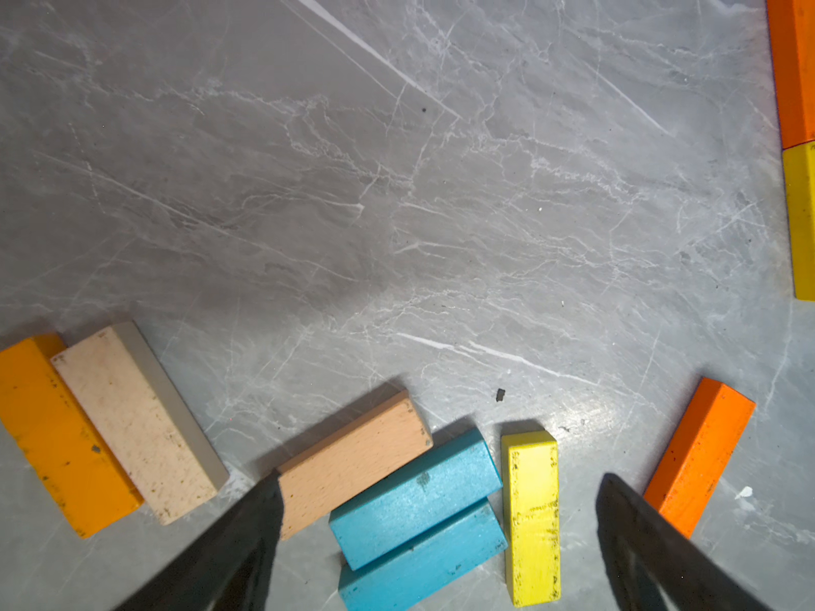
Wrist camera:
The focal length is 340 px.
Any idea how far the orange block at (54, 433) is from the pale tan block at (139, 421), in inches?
1.4 in
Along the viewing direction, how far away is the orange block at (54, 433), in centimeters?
15.4 cm
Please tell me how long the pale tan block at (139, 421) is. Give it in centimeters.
8.8 cm
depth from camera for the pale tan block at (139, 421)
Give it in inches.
6.2 in
